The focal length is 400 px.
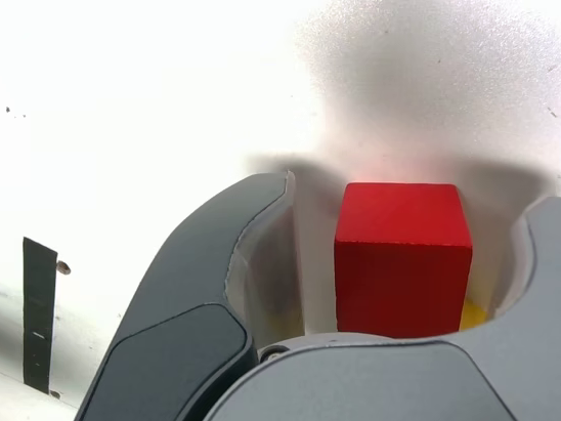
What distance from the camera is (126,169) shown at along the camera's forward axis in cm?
17.5

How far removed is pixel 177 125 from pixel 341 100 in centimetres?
6.5

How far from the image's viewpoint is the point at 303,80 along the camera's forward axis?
0.138 meters

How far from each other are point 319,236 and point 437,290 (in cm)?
5.9

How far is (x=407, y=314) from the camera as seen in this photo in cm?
12.7

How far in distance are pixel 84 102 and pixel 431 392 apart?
164mm

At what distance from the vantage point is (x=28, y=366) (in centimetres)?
28.1

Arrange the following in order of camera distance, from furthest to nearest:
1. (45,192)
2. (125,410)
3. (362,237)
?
(45,192), (362,237), (125,410)

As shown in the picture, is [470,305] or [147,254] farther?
[147,254]

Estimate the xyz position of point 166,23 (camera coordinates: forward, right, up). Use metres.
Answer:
(0.140, -0.040, 0.065)

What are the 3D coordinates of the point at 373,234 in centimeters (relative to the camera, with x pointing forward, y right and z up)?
(12.2, 2.9, -0.7)

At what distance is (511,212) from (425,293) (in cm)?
5.1

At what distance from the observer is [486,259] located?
155mm

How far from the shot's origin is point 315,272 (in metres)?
0.179

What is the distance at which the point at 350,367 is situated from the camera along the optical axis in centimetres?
5.9

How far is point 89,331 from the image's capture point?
0.243 m

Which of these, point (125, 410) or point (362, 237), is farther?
point (362, 237)

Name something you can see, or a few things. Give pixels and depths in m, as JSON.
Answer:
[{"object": "red cube", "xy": [404, 259], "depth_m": 0.119}, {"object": "narrow black strip", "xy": [37, 316], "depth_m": 0.247}, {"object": "yellow cube", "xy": [471, 316], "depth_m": 0.166}]
